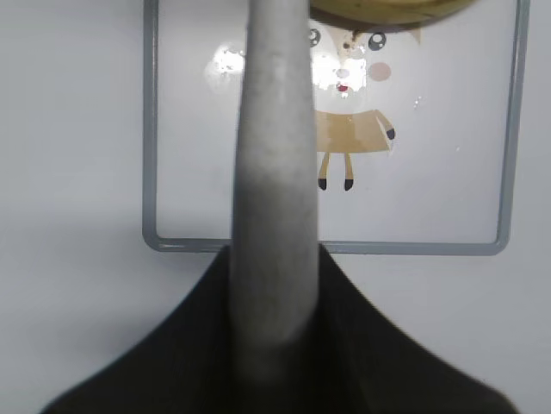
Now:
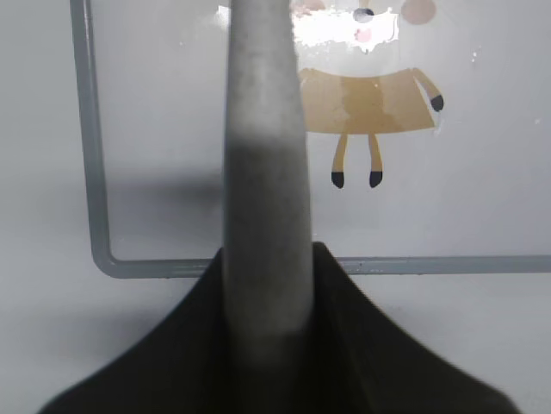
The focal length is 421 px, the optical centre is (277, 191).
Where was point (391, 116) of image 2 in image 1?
[360, 141]
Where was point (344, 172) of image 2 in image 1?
[327, 179]
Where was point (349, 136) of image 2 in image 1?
[330, 154]
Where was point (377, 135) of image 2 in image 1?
[350, 154]
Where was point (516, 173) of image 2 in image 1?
[444, 184]
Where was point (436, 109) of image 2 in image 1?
[390, 138]
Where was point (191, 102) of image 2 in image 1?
[222, 125]
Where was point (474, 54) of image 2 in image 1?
[416, 102]
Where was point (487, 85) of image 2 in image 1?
[424, 123]
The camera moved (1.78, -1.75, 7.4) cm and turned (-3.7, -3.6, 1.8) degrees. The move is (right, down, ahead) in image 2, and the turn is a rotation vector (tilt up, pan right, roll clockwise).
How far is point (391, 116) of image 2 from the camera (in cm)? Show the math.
In image 1: (360, 141)
Lens distortion: small
Corrected for the turn = (360, 141) rotated by (3.7, 3.6, -1.8) degrees = (387, 109)
Disparity in y = 109 − 116 = -7 px, too small to triangulate
Estimated depth ≈ 17.8 cm
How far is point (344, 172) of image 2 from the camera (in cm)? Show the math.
In image 1: (327, 179)
Lens distortion: small
Corrected for the turn = (327, 179) rotated by (3.7, 3.6, -1.8) degrees = (353, 149)
Disparity in y = 149 − 172 = -23 px
Pixels from centre = 149 − 191 = -42 px
Depth = (focal length × move down − pixels from centre × move ahead) / disparity = (421 × (-1.75) − (-42) × 7.4) / (-23) = (-736.75 − (-310.8)) / (-23) = -425.95 / (-23) = 18.5 cm
